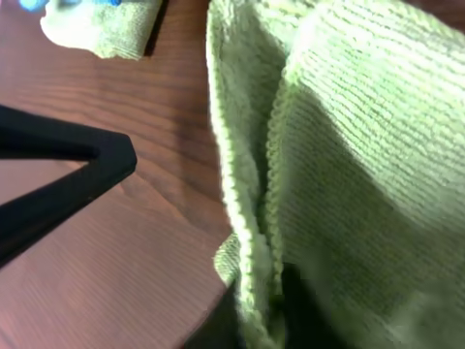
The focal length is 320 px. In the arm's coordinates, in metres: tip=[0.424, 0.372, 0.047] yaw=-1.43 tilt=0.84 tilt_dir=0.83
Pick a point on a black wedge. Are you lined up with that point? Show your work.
Black wedge: at (129, 157)
Where the gripper would land, going straight down: (329, 273)
Offset right in the image: about -0.066 m
Offset up in the image: about 0.048 m
Image right, in the arm's axes = (cos(yaw), sin(yaw)) = (cos(-1.43), sin(-1.43)) = (0.140, -0.990)
Image up, in the arm's axes = (-sin(yaw), cos(yaw)) = (0.990, 0.140)
Move = offset right * image right + offset up * image up = -0.066 * (0.140, -0.990) + 0.048 * (0.990, 0.140) = (0.038, 0.072) m
New position = tip + move = (0.424, 0.372) + (0.038, 0.072) = (0.462, 0.444) m
Distance to move = sqrt(0.038^2 + 0.072^2) = 0.081 m
Lined up (within 0.02 m)? 0.081 >= 0.02, so no
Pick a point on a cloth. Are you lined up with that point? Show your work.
Cloth: at (415, 145)
Where the gripper would land, going straight down: (329, 273)
Offset right in the image: about 0.037 m
Offset up in the image: about 0.048 m
Image right, in the arm's axes = (cos(yaw), sin(yaw)) = (cos(-1.43), sin(-1.43)) = (0.140, -0.990)
Image up, in the arm's axes = (-sin(yaw), cos(yaw)) = (0.990, 0.140)
Move = offset right * image right + offset up * image up = 0.037 * (0.140, -0.990) + 0.048 * (0.990, 0.140) = (0.053, -0.030) m
New position = tip + move = (0.424, 0.372) + (0.053, -0.030) = (0.477, 0.342) m
Distance to move = sqrt(0.053^2 + (-0.030)^2) = 0.061 m
Lined up (within 0.02 m)? 0.061 >= 0.02, so no
